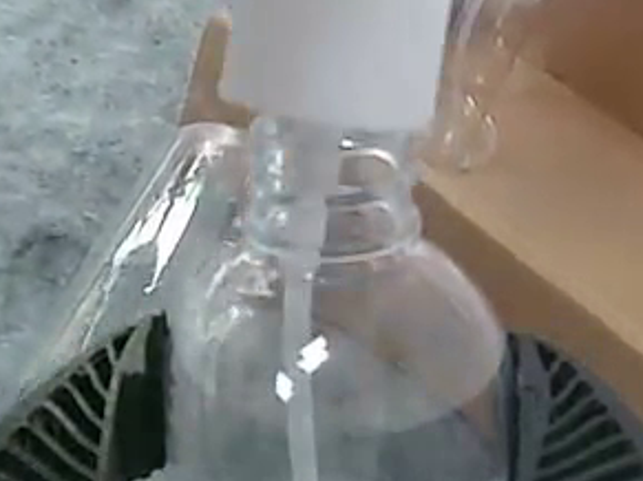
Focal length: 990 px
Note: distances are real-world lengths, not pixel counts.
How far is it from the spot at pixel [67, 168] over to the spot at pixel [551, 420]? 0.181 meters
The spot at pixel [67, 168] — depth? 0.263 meters
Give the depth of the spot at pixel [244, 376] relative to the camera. 0.118 meters
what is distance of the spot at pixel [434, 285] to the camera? 0.119 meters
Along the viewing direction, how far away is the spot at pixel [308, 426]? 0.117 meters
